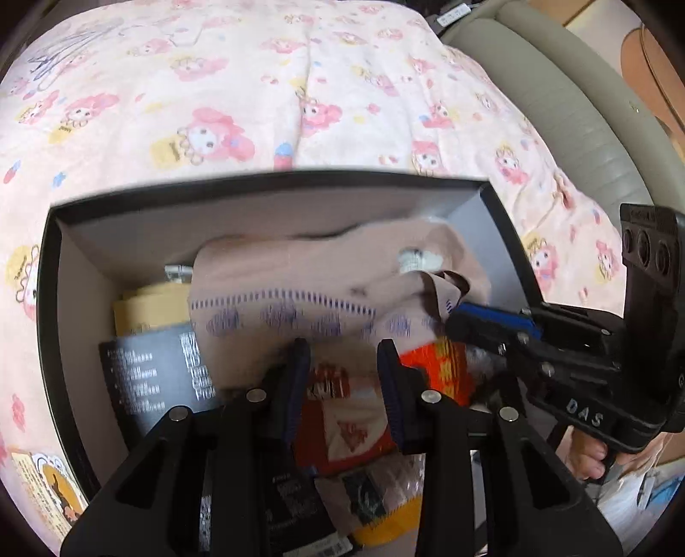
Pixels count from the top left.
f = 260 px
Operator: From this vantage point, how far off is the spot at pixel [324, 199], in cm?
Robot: Close to 14.0 cm.
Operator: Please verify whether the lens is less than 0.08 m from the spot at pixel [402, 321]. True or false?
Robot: False.
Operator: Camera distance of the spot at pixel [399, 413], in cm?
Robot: Roughly 7.4 cm from the viewpoint.
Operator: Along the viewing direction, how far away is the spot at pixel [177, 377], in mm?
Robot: Roughly 109 mm from the viewpoint.
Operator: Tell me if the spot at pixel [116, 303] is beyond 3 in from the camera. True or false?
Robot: True.
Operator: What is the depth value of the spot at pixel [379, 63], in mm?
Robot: About 402 mm.
